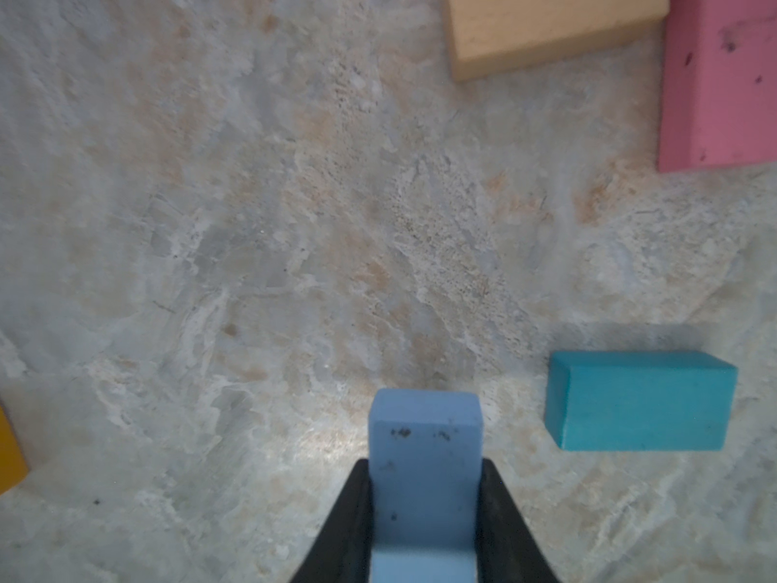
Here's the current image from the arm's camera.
Measured end to end, the teal block at (x=638, y=401) is approximately 2.5 inches.
In camera coordinates, the pink block at (x=729, y=85) has a depth of 3.8 inches.
When the light blue block at (x=425, y=438) and the teal block at (x=638, y=401) are compared by distance to the camera, the closer is the light blue block.
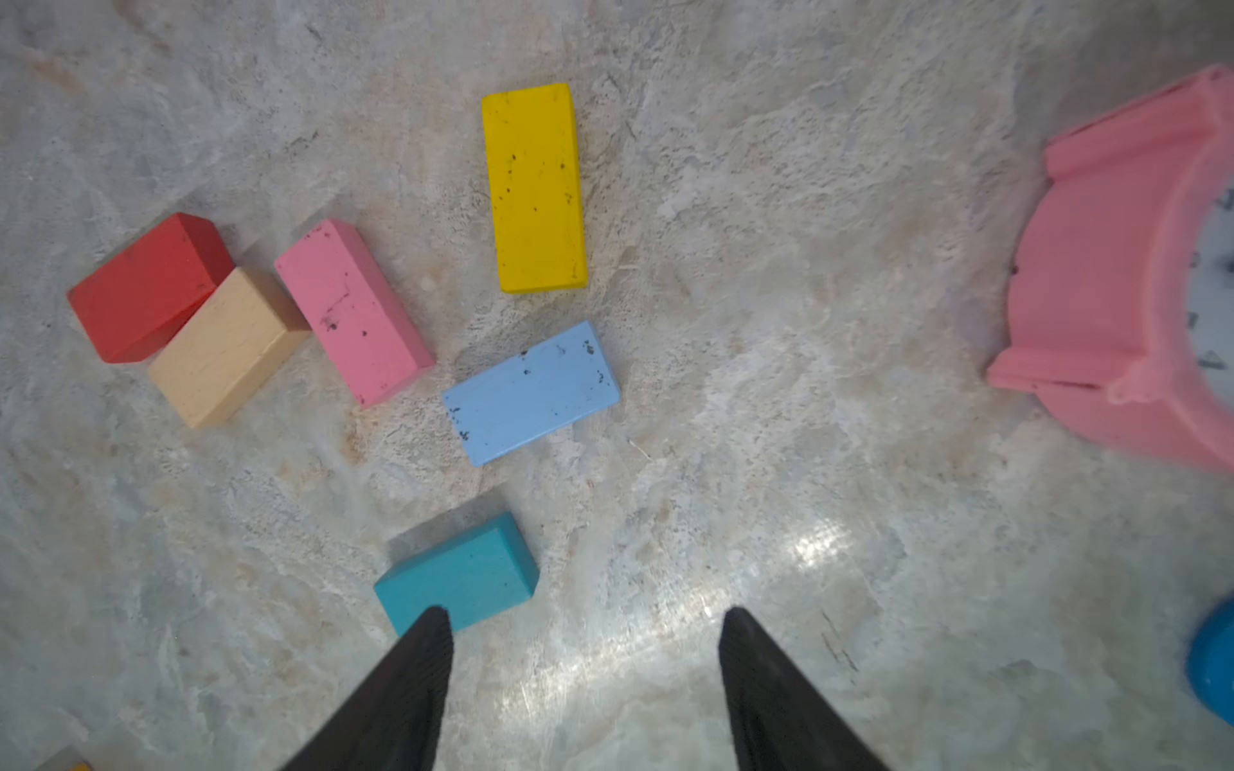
Measured end to end, the blue block at (x=531, y=394) is approximately 2.4 inches.
In camera coordinates, the blue block at (x=531, y=394) has a depth of 6.2 inches.
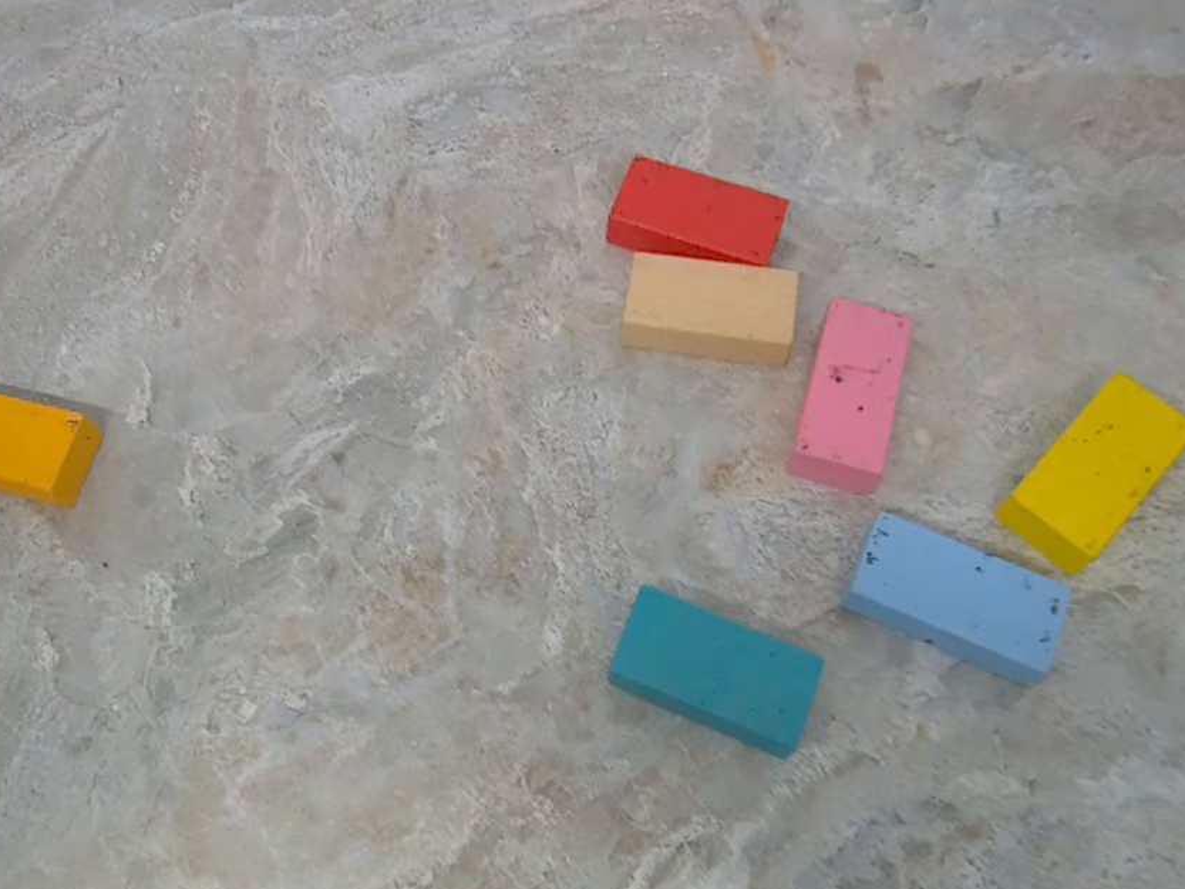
In camera coordinates, the red block at (x=694, y=211) has a depth of 14.0 inches.
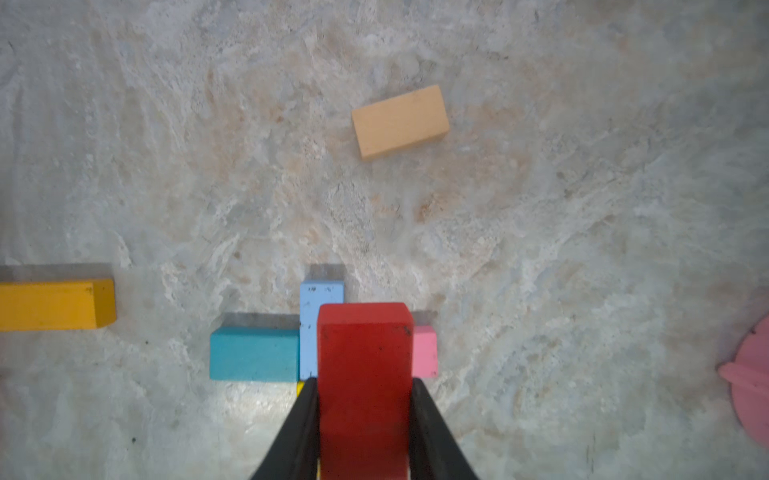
In camera coordinates, the red block at (x=363, y=374) has a depth of 3.2 inches.
